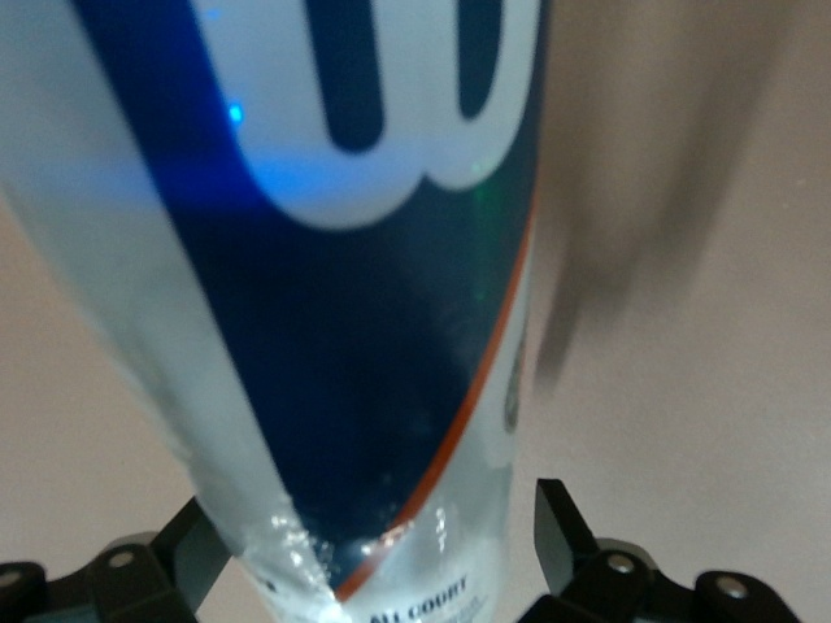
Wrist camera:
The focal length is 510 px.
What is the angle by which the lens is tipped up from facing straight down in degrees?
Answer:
Roughly 39 deg
